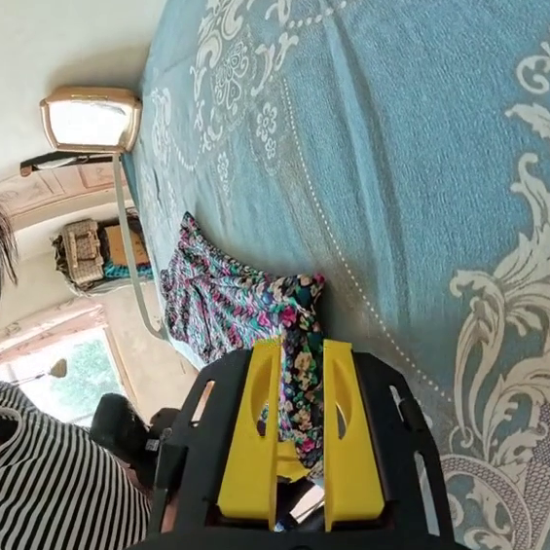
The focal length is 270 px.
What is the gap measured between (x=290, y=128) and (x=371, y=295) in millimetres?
144

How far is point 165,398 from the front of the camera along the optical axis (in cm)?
288.7

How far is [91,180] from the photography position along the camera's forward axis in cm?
151.7

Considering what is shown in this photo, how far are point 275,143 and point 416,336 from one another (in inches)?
7.40

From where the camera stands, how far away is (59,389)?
2394mm

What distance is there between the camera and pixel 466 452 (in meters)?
0.105

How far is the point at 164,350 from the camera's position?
113.28 inches

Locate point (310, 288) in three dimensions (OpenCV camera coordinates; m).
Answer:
(0.025, 0.009, 0.201)

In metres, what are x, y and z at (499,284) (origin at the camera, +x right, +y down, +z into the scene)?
(0.096, -0.002, 0.095)

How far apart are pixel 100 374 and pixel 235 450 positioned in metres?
3.384

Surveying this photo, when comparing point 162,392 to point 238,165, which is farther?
point 162,392

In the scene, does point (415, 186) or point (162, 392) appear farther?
point (162, 392)

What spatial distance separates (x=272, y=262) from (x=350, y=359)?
17.4cm

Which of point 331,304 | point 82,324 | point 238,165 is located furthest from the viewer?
point 82,324

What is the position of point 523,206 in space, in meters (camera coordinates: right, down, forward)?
(0.097, -0.035, 0.083)

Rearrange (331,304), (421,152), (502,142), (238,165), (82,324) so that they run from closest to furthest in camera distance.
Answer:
(502,142) < (421,152) < (331,304) < (238,165) < (82,324)

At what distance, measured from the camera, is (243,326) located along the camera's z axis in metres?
0.308

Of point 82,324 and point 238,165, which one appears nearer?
point 238,165

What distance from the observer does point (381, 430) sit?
0.217 ft

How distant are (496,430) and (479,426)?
1.0 cm

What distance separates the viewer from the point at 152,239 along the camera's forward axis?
0.956 metres

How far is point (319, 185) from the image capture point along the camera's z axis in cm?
19.0

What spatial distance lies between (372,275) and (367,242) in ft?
0.064
